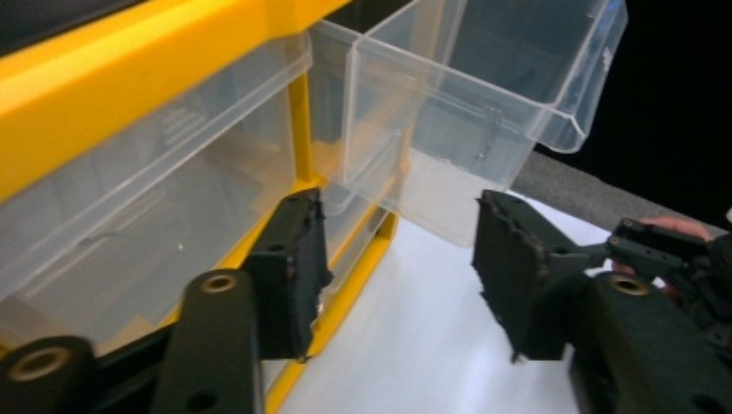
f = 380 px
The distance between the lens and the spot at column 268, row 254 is 0.074 m.
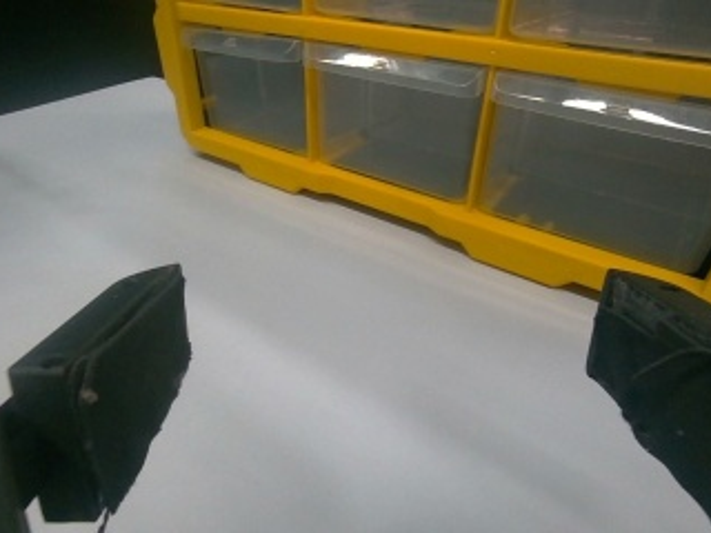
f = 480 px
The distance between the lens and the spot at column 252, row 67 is 0.336 m.
